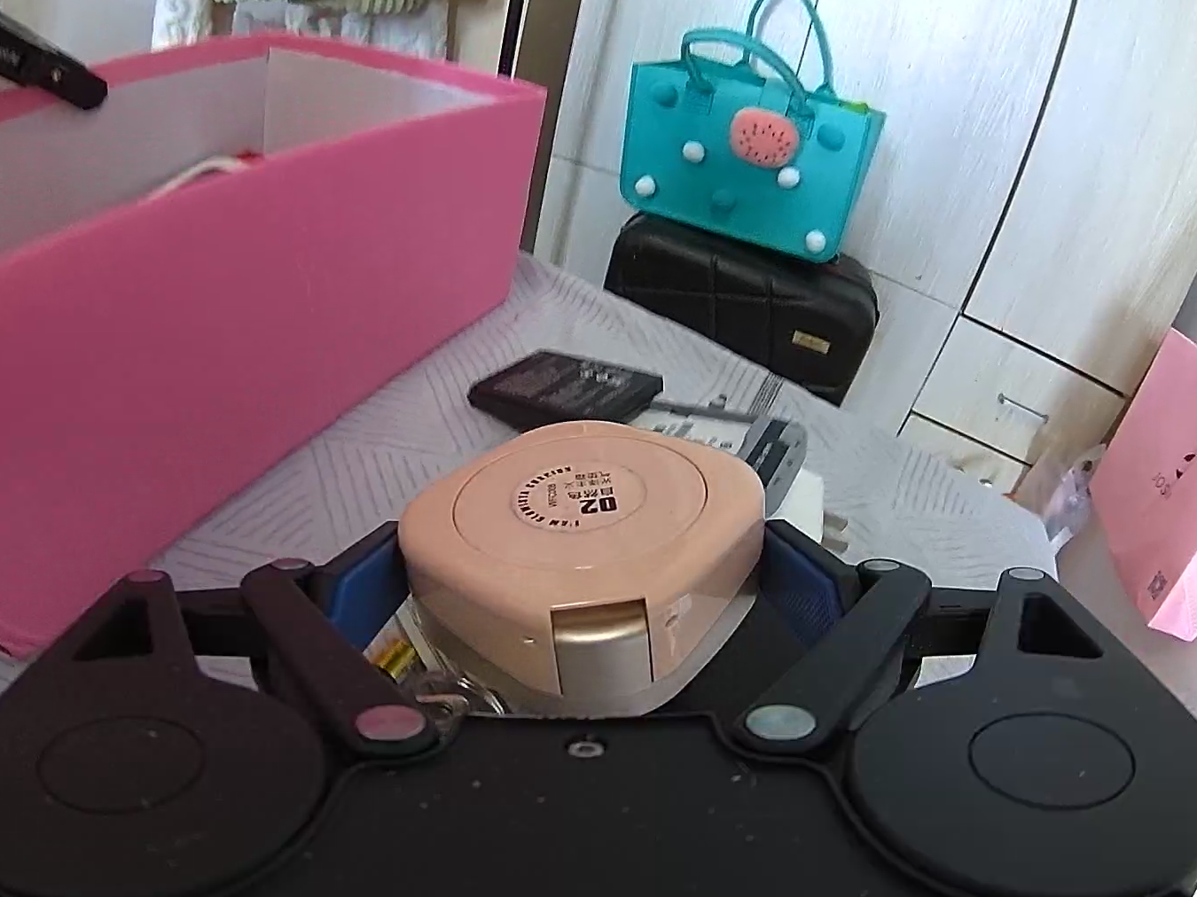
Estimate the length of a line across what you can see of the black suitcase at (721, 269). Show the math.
Real size ≈ 34.4 cm
Edge pixels: (627, 222), (869, 344)
Apparent size = √((869 - 627)² + (344 - 222)²) = 271 px
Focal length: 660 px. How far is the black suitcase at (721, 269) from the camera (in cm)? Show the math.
Distance = focal length × real size / apparent size = 660 × 34.4 / 271 = 83.8 cm
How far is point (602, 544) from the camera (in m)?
0.11
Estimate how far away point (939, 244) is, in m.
0.85
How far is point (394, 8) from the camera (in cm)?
96.6
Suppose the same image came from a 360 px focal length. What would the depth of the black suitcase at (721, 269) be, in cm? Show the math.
Distance = focal length × real size / apparent size = 360 × 34.4 / 271 = 45.7 cm
